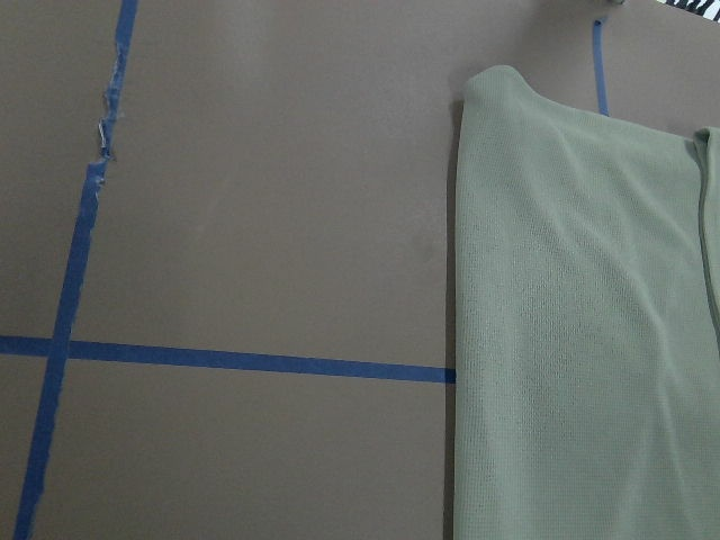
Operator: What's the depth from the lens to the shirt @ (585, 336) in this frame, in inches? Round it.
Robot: 16in.
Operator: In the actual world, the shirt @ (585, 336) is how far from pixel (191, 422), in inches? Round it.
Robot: 11in.
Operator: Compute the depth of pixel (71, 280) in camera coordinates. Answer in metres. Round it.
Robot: 0.30m.
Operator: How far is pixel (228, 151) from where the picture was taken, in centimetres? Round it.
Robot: 35cm.
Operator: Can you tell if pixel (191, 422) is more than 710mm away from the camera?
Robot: No.
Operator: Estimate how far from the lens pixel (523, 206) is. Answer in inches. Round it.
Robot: 16in.
